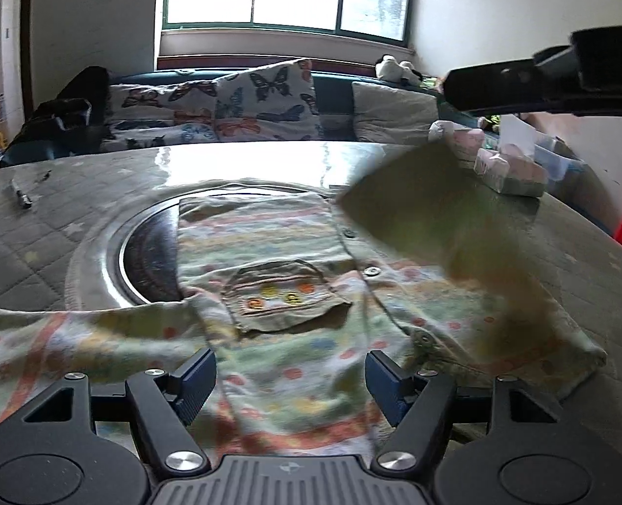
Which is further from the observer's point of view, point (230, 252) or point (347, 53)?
point (347, 53)

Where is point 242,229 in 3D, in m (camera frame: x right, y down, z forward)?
(-0.067, -0.023, 0.353)

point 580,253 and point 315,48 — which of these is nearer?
point 580,253

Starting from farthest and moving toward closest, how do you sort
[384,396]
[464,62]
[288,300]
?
1. [464,62]
2. [288,300]
3. [384,396]

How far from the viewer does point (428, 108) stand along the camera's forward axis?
215.1cm

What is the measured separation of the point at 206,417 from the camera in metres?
0.162

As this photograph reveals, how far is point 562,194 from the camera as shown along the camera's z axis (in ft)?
5.110

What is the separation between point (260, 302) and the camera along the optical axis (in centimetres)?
25.7

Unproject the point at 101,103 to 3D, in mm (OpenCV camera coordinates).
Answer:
(-1064, -787, 1533)

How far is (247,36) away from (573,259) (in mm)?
2678

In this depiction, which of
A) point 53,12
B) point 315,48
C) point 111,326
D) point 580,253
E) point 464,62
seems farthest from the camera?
point 315,48

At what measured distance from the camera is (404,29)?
2775 millimetres

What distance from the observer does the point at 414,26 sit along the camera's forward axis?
271.2cm

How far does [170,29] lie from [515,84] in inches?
110.21

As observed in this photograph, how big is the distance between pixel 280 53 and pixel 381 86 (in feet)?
3.074

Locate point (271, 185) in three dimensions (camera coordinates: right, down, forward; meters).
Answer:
(-0.050, -0.086, 0.458)

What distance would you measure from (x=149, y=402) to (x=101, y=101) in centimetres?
196.2

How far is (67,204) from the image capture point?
0.365 metres

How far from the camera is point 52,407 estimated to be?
2.70 inches

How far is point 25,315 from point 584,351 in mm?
426

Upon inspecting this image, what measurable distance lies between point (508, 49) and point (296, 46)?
156.7cm

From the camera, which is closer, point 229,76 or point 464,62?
point 229,76

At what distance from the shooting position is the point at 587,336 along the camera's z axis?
25.4cm
